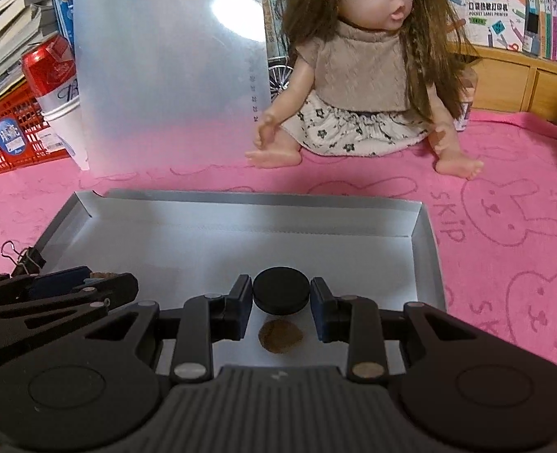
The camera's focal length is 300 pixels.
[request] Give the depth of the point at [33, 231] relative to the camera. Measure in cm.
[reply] 26.9 centimeters
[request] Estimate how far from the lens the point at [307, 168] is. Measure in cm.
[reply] 27.2 centimeters
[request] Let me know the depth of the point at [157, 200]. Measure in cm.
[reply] 22.8 centimeters
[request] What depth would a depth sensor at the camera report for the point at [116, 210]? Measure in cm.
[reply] 24.4 centimeters
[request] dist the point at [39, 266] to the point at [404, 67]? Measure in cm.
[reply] 36.1 centimeters
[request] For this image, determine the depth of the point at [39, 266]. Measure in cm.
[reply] 20.3 centimeters
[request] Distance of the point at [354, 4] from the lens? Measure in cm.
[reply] 18.2 centimeters
